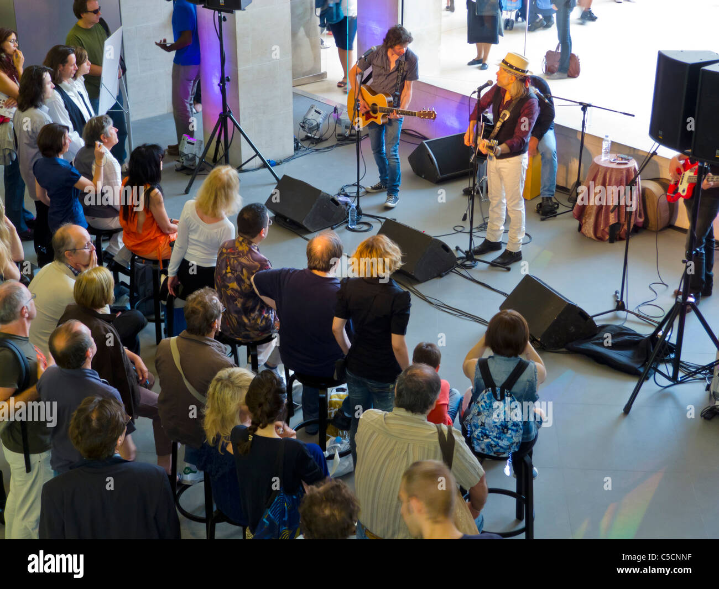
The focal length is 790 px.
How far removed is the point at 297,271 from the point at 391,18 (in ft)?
18.6

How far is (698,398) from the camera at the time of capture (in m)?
4.88

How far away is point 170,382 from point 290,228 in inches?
144

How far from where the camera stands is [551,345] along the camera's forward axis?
17.6 ft

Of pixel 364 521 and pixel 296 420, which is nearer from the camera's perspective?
pixel 364 521

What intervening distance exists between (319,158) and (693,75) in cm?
505

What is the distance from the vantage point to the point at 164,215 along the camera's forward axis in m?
5.25

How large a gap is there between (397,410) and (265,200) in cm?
495

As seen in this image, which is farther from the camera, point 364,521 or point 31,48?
point 31,48

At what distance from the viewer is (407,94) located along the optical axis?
7.23 meters

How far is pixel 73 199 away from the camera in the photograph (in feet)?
18.3

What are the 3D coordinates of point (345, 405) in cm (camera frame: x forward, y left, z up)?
(418, 8, -59)

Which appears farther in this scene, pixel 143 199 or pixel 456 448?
pixel 143 199

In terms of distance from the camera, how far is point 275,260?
6.62 metres

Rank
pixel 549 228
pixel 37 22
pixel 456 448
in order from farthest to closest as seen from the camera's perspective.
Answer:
1. pixel 37 22
2. pixel 549 228
3. pixel 456 448

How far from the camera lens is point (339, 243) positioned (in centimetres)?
410

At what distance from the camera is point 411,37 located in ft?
23.3

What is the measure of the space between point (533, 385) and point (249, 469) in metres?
1.35

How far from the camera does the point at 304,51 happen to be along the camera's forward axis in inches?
442

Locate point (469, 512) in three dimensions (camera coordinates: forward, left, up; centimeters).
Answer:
(303, -42, -84)

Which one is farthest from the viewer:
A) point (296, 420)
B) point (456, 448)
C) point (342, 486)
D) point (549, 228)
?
point (549, 228)

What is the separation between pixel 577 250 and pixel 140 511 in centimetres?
490
